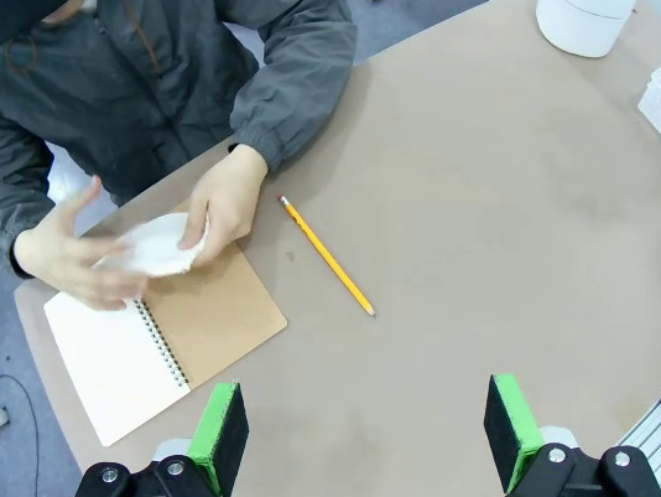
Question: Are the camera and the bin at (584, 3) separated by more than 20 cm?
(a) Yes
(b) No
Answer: a

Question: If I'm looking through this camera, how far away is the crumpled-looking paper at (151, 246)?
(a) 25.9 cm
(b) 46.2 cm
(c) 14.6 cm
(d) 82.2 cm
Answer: b

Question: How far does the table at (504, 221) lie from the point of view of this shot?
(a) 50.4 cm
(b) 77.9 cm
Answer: a

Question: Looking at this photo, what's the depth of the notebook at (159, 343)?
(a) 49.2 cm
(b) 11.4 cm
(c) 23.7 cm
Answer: a

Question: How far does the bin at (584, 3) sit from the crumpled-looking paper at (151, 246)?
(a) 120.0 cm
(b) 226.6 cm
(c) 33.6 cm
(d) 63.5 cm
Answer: d

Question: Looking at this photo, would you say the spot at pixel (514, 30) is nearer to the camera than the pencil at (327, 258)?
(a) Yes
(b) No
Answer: b

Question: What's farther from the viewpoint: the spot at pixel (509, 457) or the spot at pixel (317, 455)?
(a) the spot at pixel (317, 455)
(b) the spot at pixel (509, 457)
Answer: a

